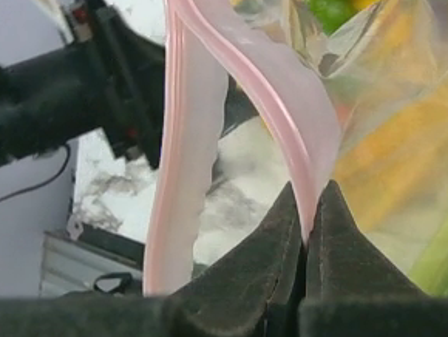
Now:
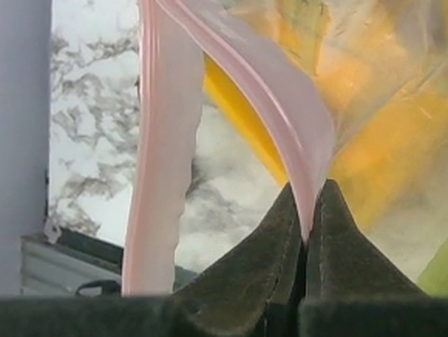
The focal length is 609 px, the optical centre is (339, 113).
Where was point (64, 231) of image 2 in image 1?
[86, 227]
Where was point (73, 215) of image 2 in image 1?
[97, 212]
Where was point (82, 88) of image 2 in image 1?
hidden
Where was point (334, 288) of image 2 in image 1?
on the gripper
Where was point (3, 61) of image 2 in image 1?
hidden
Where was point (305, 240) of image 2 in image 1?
on the gripper
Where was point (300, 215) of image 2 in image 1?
on the gripper
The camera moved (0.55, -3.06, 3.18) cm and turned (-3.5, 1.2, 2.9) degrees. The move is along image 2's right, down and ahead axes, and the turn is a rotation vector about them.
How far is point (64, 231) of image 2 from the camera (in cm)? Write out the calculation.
Match in image 1: (86, 227)
Lens distortion: small
With the camera's turn undone = (86, 227) rotated by (3.5, -1.2, -2.9) degrees = (79, 203)
Shift in y = 203 − 231 = -28 px
Pixels from centre = 203 − 113 = 90 px
Depth = (focal length × move down − pixels from centre × move ahead) / shift = (609 × (-3.06) − 90 × 3.18) / (-28) = (-1863.54 − 286.2) / (-28) = -2149.74 / (-28) = 76.8 cm
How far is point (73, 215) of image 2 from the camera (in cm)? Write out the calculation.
Match in image 1: (97, 212)
Lens distortion: small
With the camera's turn undone = (97, 212) rotated by (3.5, -1.2, -2.9) degrees = (89, 187)
Shift in y = 187 − 215 = -28 px
Pixels from centre = 187 − 113 = 74 px
Depth = (focal length × move down − pixels from centre × move ahead) / shift = (609 × (-3.06) − 74 × 3.18) / (-28) = (-1863.54 − 235.32) / (-28) = -2098.86 / (-28) = 75.0 cm
